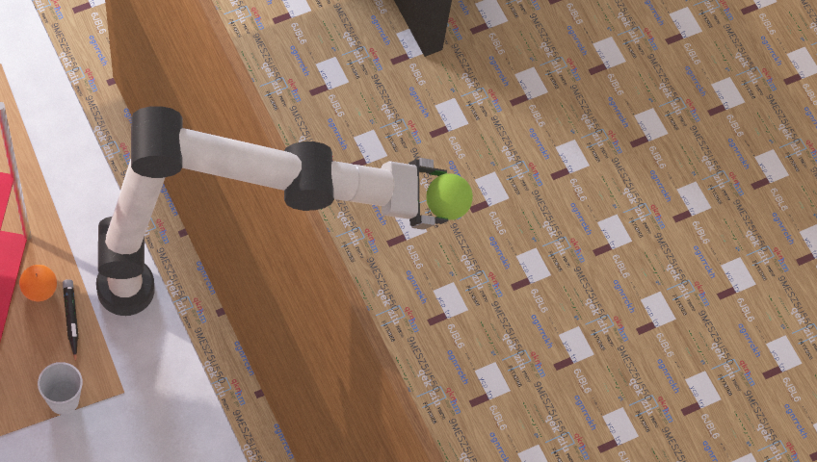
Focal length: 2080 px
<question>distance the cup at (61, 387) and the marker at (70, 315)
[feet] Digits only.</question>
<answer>0.4</answer>
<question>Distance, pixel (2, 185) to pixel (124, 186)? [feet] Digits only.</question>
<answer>0.9</answer>
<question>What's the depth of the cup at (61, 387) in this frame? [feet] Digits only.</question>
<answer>11.2</answer>
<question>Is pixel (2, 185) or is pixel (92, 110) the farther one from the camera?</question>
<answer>pixel (92, 110)</answer>
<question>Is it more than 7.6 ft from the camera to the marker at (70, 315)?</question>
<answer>yep</answer>
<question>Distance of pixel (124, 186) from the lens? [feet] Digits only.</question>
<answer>10.2</answer>
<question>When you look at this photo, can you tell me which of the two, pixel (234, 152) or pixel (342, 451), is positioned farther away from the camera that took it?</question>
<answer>pixel (342, 451)</answer>
